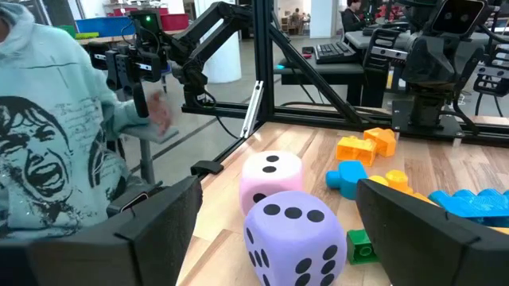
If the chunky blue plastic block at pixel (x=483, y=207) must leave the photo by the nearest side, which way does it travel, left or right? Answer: right
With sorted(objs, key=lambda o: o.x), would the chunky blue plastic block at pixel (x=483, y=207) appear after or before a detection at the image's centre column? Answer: after
